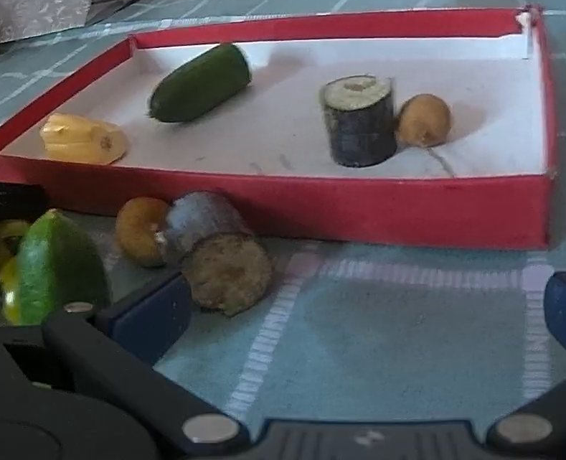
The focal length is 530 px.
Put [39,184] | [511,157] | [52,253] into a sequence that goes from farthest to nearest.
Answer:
[39,184] → [511,157] → [52,253]

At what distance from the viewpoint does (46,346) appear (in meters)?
0.086

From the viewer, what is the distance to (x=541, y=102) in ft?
0.819

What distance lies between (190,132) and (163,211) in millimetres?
106

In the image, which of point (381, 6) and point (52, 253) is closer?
point (52, 253)

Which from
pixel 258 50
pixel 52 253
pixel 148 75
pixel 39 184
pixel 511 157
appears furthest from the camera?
pixel 148 75

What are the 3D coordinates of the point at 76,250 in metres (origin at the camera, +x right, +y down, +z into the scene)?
(-0.061, 0.008, 0.149)

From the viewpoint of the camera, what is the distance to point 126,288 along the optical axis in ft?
0.729

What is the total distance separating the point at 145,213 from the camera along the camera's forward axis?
221 millimetres

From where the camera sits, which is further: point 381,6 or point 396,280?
point 381,6

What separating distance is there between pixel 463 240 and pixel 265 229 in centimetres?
8.0

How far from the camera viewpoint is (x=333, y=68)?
1.146ft

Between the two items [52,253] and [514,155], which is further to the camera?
[514,155]

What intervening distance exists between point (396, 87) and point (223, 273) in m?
0.180

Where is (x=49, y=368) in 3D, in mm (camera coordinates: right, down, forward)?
(-42, 26, 87)

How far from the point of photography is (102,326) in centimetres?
9.5

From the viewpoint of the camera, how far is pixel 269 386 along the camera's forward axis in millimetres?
172

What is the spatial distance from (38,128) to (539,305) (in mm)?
320

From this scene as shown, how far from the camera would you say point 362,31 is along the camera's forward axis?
1.127ft

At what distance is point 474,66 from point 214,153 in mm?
171

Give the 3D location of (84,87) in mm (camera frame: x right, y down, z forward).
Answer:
(-153, -102, 376)

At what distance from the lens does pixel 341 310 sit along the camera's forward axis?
0.628 feet
